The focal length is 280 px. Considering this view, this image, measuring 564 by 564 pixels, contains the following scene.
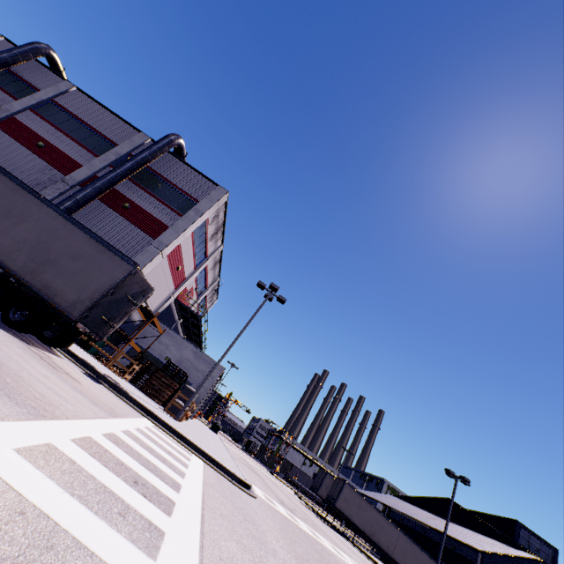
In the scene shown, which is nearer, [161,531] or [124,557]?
[124,557]

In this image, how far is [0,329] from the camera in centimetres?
784

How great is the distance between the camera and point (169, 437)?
10.8 metres

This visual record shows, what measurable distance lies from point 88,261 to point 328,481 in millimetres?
38971

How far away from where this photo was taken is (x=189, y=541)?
12.4 feet

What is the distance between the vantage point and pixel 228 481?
1081 cm

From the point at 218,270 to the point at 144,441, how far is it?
2881 cm

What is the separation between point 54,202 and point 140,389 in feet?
46.7

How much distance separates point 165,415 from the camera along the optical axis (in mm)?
14055

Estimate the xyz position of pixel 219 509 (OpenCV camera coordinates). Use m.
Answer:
(-1.38, 5.06, 6.27)

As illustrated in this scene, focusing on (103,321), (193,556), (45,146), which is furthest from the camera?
(45,146)

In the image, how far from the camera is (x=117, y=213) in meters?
20.1

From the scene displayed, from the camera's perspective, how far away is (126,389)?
12930 mm

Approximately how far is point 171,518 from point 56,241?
34.4 feet

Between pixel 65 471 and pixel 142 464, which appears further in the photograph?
pixel 142 464

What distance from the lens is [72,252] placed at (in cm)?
1037

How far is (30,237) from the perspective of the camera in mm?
10289

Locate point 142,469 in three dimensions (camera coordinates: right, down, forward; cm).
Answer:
(-256, 344, 518)

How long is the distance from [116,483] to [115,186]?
809 inches

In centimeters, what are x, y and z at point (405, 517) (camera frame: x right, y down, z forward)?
(1821, 3467, 4147)

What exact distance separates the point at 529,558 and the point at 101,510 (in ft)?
131

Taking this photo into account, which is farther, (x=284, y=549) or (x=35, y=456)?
(x=284, y=549)

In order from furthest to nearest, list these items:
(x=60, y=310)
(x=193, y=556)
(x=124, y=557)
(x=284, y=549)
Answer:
(x=60, y=310)
(x=284, y=549)
(x=193, y=556)
(x=124, y=557)
